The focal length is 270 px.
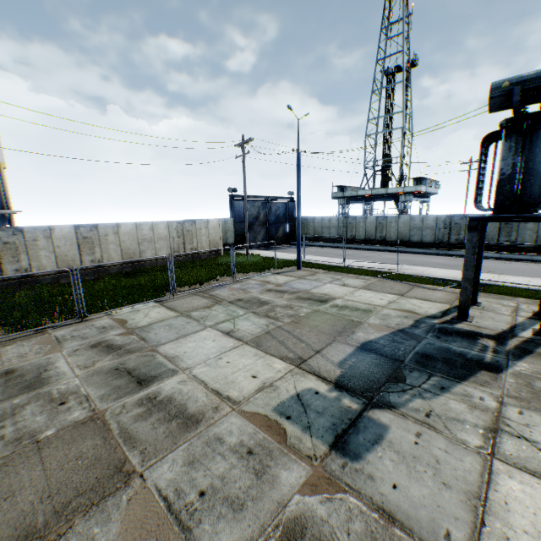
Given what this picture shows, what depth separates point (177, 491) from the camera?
3959 millimetres

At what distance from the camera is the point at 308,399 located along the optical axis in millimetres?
5840

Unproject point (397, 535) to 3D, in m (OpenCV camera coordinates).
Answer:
(1.58, 3.28, 3.35)

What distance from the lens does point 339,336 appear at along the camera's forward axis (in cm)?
878

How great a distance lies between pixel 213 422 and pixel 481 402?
216 inches

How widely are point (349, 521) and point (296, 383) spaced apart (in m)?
2.98

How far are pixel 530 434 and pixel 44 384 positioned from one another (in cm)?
1031

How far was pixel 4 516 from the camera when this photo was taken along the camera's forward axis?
368 centimetres

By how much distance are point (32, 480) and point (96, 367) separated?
337 cm

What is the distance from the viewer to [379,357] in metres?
7.41

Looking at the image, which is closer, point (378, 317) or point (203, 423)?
point (203, 423)

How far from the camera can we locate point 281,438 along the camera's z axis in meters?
4.85

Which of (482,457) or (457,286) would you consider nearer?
(482,457)

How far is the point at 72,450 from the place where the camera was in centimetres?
472

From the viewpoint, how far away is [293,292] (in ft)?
45.4

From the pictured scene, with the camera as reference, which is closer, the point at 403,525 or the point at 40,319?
the point at 403,525

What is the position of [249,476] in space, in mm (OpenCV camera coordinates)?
(-319, 3166, 4160)

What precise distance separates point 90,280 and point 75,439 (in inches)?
607

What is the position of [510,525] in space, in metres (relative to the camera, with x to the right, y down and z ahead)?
(3.05, 3.23, 3.43)

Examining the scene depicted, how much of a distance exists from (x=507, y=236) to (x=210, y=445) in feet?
96.9

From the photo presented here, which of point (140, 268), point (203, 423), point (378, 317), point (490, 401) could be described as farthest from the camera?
point (140, 268)

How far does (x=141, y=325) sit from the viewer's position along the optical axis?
10039 mm

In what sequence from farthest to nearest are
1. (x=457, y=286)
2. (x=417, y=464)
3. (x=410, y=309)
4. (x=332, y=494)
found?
(x=457, y=286), (x=410, y=309), (x=417, y=464), (x=332, y=494)
